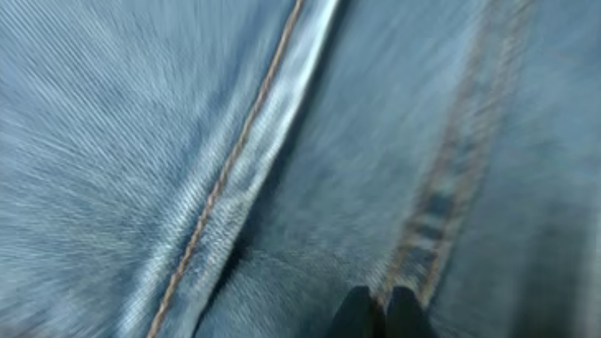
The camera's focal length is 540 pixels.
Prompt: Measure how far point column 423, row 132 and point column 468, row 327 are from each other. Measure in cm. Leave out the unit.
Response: 4.5

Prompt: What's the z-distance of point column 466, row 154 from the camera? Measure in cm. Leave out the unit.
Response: 12.3

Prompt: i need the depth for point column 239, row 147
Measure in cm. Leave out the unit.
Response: 11.4

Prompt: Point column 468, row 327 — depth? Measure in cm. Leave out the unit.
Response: 11.8

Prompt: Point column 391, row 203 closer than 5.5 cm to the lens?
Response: No

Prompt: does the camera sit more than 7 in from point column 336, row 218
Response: No

